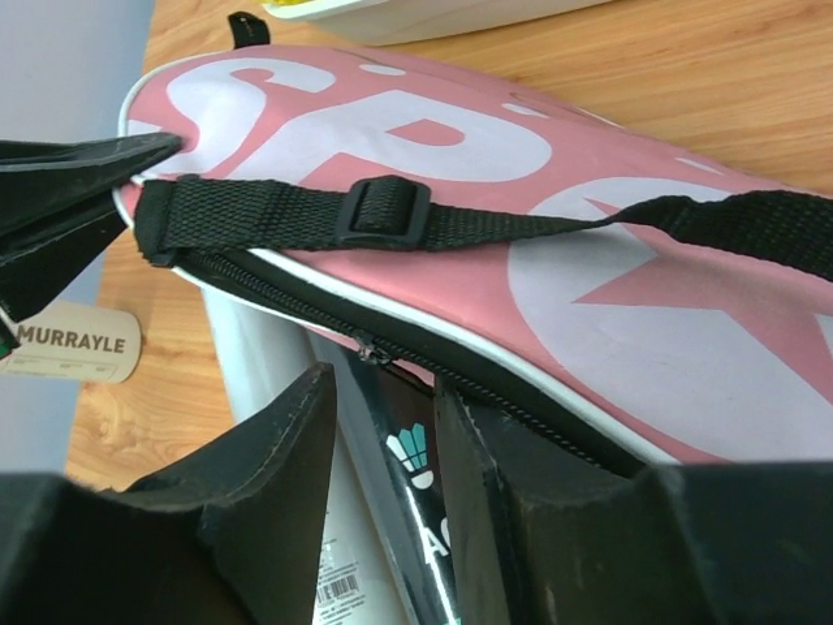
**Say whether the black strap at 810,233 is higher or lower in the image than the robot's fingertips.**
Higher

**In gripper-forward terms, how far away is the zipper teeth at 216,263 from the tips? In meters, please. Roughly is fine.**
0.02 meters

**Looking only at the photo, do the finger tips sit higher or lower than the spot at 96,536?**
Higher

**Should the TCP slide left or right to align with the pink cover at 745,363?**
Right

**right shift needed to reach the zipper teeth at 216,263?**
No

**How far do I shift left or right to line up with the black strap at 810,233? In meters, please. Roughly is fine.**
Right 0.09 meters

